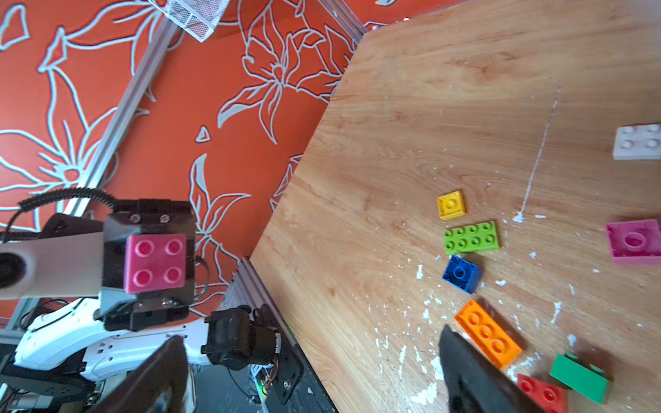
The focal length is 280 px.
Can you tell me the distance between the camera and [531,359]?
0.299 metres

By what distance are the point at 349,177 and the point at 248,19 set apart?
0.470 m

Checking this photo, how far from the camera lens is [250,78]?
716 millimetres

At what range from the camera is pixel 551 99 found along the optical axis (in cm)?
37.3

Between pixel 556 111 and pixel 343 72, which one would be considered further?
pixel 343 72

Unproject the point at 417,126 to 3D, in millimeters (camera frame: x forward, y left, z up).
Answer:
(523, -161, 143)

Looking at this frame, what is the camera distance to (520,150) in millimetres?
378

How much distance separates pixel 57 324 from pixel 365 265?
488 mm

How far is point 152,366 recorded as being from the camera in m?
0.077

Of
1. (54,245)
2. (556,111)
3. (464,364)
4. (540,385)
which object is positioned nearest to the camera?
(464,364)

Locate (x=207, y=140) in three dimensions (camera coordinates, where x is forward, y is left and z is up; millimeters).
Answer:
(696, 327, 165)

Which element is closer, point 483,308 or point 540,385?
point 540,385

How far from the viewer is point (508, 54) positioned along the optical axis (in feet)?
1.444

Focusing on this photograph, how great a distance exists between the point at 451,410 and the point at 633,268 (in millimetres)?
294

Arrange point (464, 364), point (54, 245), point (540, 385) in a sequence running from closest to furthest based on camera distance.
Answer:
point (464, 364), point (54, 245), point (540, 385)

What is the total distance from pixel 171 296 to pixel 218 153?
23.13 inches

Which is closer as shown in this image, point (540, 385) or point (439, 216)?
point (540, 385)

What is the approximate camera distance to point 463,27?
53.0 cm

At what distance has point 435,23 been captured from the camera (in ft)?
1.953

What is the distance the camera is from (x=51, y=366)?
43.1 cm

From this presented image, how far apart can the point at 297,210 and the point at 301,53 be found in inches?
16.92

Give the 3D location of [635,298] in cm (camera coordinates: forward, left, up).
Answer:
(26.6, -26.9, -7.5)

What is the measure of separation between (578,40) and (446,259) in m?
0.321
